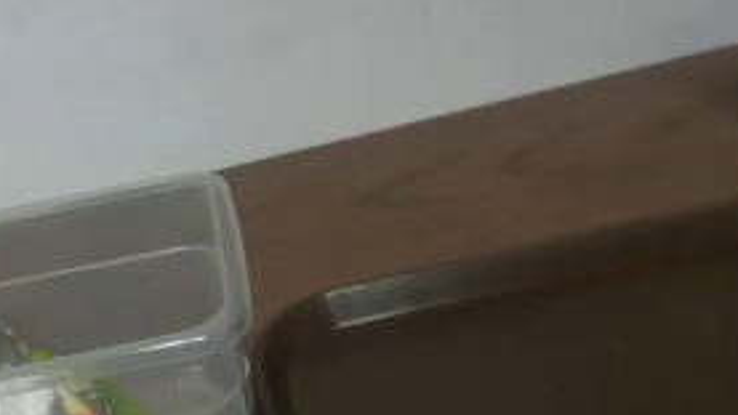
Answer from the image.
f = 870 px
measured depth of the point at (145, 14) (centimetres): 57
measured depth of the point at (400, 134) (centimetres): 64
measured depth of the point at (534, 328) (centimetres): 41
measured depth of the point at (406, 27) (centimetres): 63
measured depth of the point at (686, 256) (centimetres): 45
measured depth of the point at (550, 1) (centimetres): 65
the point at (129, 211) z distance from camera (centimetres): 37
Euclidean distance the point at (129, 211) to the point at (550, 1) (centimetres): 39
